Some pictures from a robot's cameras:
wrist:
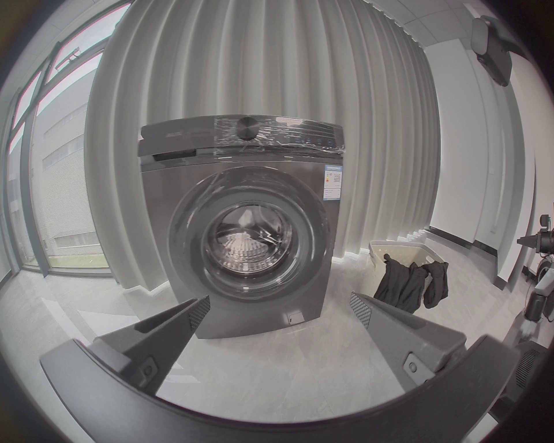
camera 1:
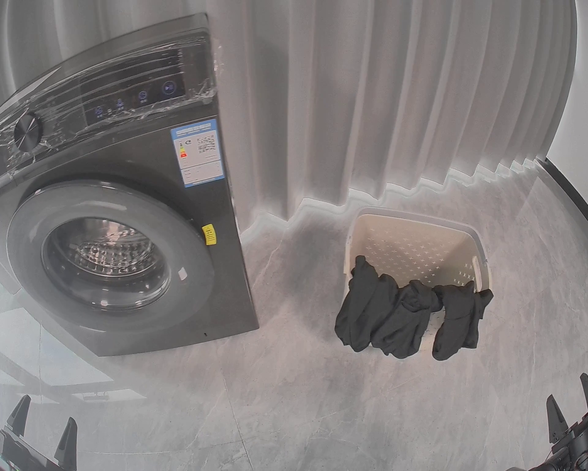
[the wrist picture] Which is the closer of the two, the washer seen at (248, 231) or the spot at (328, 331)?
the washer seen at (248, 231)
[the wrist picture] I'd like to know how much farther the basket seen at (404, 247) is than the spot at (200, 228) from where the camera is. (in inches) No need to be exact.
~12 in
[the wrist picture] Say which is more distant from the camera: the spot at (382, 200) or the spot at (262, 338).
the spot at (382, 200)
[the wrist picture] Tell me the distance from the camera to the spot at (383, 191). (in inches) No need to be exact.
~43 in
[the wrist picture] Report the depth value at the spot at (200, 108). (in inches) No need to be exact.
~24 in
